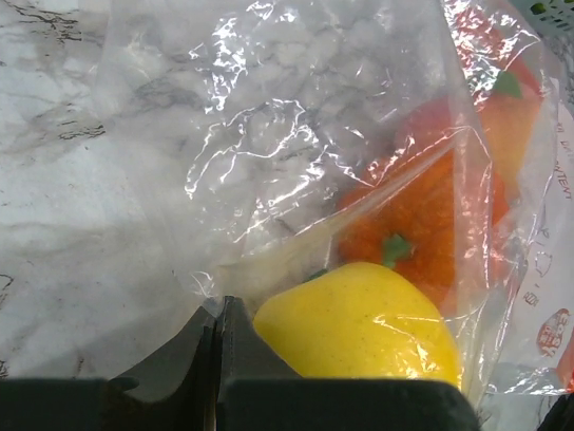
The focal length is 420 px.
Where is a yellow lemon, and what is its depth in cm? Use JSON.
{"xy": [356, 322], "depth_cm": 13.3}
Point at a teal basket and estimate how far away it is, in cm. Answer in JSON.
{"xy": [550, 16], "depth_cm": 37.6}
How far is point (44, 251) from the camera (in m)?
0.14
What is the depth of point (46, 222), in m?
0.14
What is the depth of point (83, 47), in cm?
14.9
